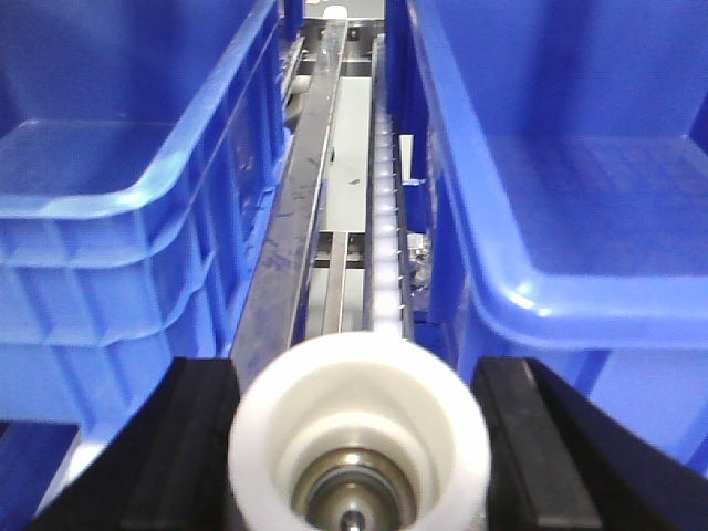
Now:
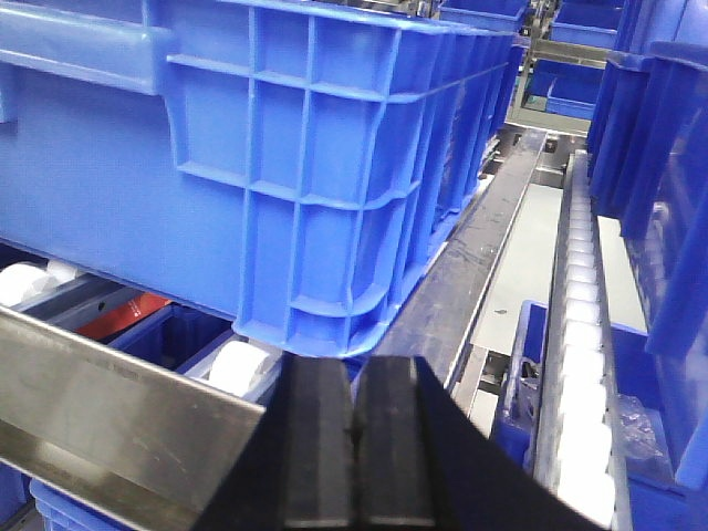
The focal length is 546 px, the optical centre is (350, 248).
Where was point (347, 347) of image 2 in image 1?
hidden
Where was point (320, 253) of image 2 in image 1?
[138, 366]
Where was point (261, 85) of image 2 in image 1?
[21, 268]
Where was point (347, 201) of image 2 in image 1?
[146, 328]
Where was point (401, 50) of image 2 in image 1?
[145, 214]
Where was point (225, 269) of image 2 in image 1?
[54, 394]
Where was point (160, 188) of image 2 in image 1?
out of view
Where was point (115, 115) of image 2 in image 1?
out of view
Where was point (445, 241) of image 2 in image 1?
[260, 242]
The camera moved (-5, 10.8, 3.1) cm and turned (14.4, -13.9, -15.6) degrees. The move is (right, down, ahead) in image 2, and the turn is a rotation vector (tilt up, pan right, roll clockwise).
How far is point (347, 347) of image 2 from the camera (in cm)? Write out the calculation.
Same point in image 1: hidden, so can't triangulate
Estimated depth ≈ 27.2 cm
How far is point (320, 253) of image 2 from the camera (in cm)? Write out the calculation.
Same point in image 1: (138, 366)
Lens distortion: small
Corrected for the turn = (138, 366) rotated by (-14.4, 13.9, 15.6) degrees = (227, 459)
Shift in y = 459 - 253 = 206 px
Pixels from centre = 459 - 248 = 211 px
Depth = (focal length × move down - pixels from centre × move ahead) / shift = (546 × 10.8 - 211 × 3.1) / 206 = (5896.8 - 654.1) / 206 = 5242.7 / 206 = 25.4 cm
